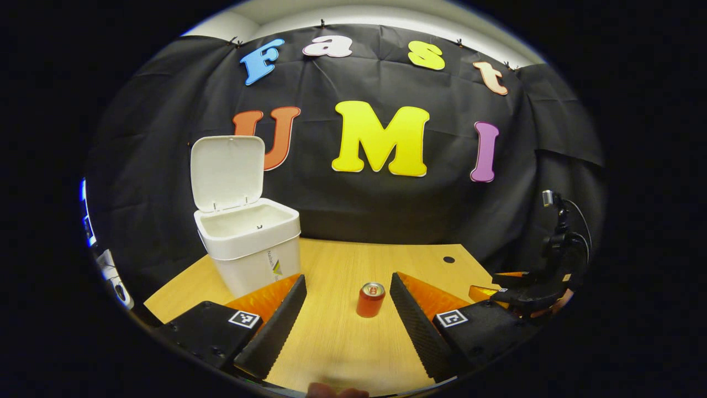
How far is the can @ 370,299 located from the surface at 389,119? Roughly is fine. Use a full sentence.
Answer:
A straight line from the can @ 370,299 to the surface at 389,119 would be 62 cm long.
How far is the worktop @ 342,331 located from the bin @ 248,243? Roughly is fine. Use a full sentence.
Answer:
A straight line from the worktop @ 342,331 to the bin @ 248,243 would be 30 cm long.
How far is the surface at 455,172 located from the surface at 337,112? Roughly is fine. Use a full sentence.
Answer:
A straight line from the surface at 455,172 to the surface at 337,112 would be 50 cm long.
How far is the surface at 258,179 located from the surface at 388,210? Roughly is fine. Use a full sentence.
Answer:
A straight line from the surface at 258,179 to the surface at 388,210 would be 45 cm long.
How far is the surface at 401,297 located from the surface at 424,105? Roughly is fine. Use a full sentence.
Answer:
A straight line from the surface at 401,297 to the surface at 424,105 would be 69 cm long.
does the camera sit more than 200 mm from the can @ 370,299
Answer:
yes
